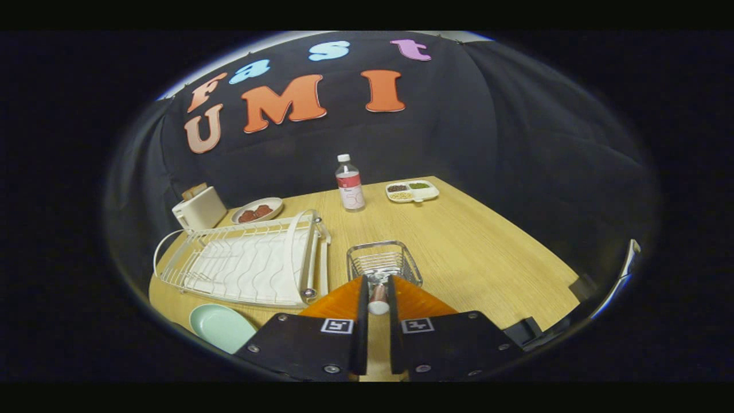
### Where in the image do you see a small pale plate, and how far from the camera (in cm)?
(257, 210), 58.4 centimeters

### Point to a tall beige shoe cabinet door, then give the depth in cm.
There isn't a tall beige shoe cabinet door in this view.

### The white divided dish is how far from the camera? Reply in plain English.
57.7 centimeters or so.

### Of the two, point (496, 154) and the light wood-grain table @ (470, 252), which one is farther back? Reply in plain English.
Point (496, 154), I'd say.

